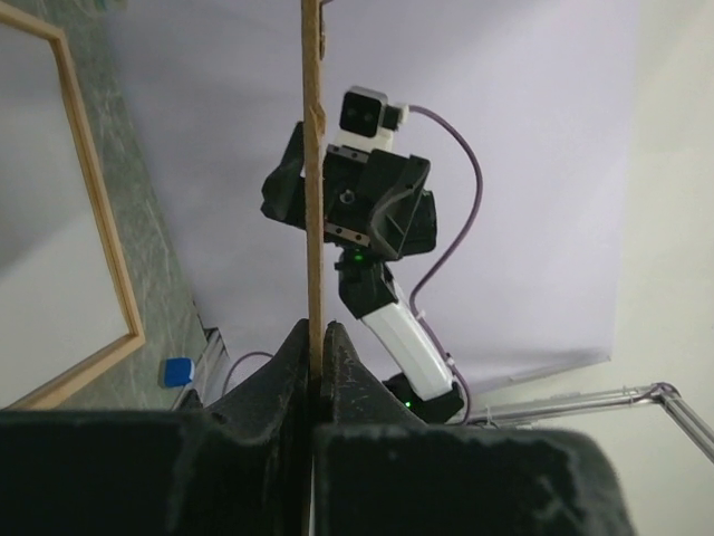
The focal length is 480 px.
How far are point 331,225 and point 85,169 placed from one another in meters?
0.404

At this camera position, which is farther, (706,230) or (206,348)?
(706,230)

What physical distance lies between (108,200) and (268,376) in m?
0.709

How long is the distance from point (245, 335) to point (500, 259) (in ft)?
1.834

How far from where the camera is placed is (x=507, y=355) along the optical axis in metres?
1.106

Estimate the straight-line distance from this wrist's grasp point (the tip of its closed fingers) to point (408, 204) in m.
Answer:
0.318

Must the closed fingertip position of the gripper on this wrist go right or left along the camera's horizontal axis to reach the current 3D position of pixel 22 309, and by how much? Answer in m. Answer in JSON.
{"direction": "left", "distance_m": 0.348}

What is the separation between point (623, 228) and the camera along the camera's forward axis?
1.002 m

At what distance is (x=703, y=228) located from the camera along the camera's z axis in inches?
40.56

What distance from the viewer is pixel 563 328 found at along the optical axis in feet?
3.581

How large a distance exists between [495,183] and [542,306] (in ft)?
1.026

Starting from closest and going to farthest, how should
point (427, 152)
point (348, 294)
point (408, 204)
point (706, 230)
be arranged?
point (408, 204) < point (348, 294) < point (427, 152) < point (706, 230)

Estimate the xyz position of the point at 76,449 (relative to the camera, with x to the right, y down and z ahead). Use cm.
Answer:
(-1.9, 1.2, 3.2)

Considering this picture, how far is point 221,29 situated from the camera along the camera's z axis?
805 mm

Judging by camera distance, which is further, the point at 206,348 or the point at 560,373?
the point at 560,373

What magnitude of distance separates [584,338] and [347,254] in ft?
2.543

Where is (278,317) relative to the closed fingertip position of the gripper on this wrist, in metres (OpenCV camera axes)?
(-0.156, 0.086, 0.861)

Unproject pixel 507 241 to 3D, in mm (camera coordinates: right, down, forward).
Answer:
(302, -53, 981)

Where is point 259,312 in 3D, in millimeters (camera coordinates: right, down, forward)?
(-205, 93, 1006)

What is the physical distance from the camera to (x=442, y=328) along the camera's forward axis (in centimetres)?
105.6

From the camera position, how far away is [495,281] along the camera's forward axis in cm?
101.9

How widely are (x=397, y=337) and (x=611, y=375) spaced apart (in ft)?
2.650

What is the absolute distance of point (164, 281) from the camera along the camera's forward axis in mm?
829

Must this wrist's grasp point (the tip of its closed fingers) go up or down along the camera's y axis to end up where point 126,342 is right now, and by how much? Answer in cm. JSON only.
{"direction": "down", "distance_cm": 8.6}

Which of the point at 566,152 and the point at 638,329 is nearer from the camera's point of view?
the point at 566,152

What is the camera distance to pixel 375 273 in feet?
1.860

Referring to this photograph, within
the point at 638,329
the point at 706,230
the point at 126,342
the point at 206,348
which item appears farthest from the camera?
the point at 638,329
